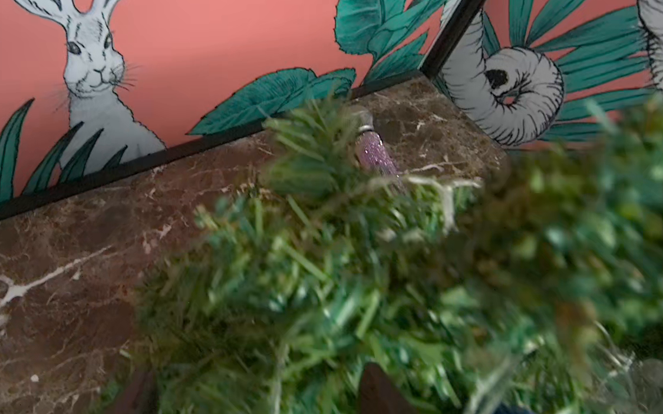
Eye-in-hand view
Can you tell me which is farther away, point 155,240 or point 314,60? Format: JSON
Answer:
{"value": "point 314,60"}
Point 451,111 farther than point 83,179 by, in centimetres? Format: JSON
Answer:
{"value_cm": 31.4}
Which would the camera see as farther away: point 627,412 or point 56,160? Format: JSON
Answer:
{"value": "point 627,412"}
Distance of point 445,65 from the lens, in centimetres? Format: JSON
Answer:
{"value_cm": 86.5}
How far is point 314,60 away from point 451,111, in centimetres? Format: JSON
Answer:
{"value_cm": 29.6}
